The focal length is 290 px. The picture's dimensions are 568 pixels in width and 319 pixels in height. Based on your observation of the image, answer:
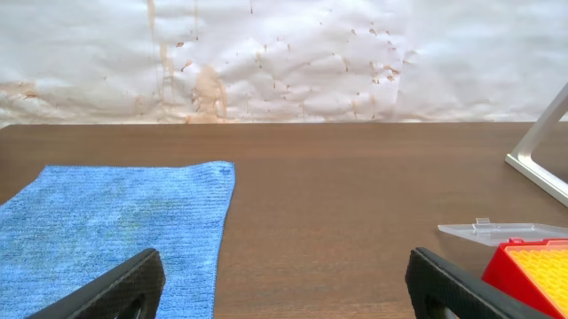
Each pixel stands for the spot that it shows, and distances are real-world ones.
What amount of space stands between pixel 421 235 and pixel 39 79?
2.332ft

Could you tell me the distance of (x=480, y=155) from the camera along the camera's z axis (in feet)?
1.631

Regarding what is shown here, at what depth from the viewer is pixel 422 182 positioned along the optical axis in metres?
0.427

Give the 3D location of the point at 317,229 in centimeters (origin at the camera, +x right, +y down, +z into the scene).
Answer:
(4.7, 8.2, 34.3)

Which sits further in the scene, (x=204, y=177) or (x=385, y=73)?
(x=385, y=73)

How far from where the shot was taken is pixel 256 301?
0.262m

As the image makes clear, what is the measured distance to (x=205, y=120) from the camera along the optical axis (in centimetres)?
60.8

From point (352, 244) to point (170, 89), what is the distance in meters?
0.457

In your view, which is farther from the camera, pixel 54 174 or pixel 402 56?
pixel 402 56

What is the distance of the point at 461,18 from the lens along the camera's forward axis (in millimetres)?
533

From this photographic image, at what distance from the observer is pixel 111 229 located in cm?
33.1

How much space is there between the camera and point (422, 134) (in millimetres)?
570

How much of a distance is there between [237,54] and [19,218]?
1.360ft

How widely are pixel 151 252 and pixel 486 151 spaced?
23.20 inches

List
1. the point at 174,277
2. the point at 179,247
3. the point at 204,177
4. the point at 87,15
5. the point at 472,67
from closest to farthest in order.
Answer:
the point at 174,277 → the point at 179,247 → the point at 204,177 → the point at 87,15 → the point at 472,67

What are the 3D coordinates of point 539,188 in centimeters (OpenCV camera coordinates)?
(38.2, 4.1, 41.7)

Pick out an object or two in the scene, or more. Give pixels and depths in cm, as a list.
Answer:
- stained pale backdrop (284,53): 55.1 cm

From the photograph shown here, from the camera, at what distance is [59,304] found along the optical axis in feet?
0.213
